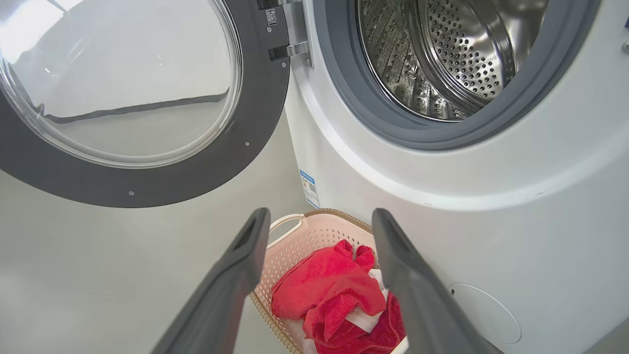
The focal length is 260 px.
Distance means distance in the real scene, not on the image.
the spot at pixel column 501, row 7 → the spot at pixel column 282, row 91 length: 42.9 centimetres
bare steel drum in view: Yes
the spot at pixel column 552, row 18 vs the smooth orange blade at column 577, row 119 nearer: Smooth orange blade not found
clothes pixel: column 333, row 295
